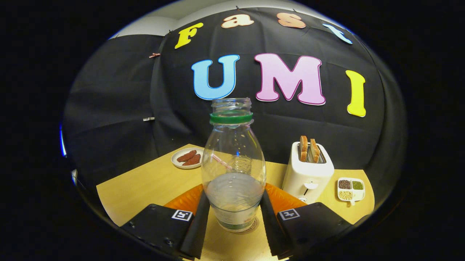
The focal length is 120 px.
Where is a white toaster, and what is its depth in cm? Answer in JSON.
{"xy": [307, 177], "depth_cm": 22.7}
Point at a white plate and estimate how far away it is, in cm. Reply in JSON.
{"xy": [183, 151], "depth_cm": 63.5}
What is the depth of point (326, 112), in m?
0.43
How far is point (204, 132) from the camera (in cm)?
74.0
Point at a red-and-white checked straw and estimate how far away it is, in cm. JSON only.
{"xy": [223, 163], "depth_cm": 8.9}
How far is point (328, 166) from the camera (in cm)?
22.5
